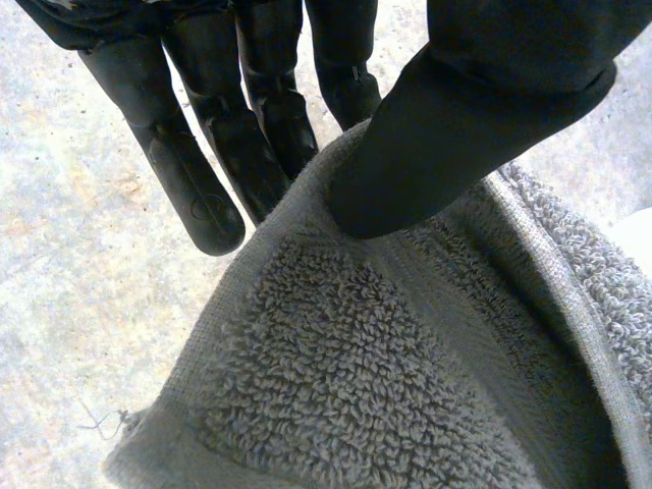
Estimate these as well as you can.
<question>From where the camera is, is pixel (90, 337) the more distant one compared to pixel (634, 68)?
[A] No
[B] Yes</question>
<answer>[A]</answer>
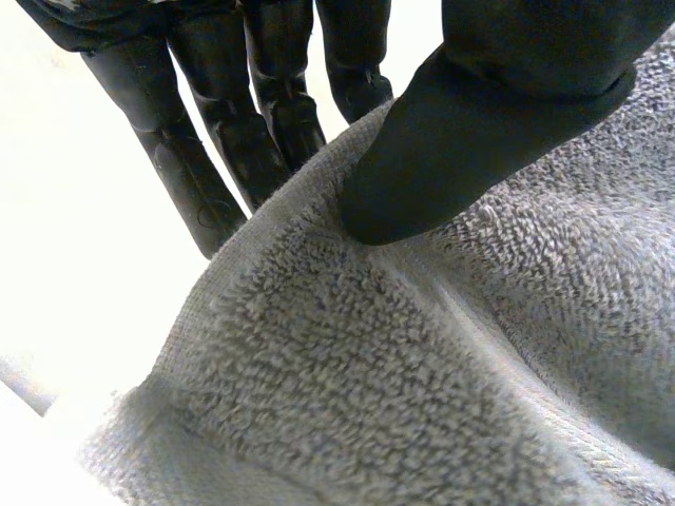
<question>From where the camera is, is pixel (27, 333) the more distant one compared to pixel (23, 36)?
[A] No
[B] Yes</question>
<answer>[B]</answer>
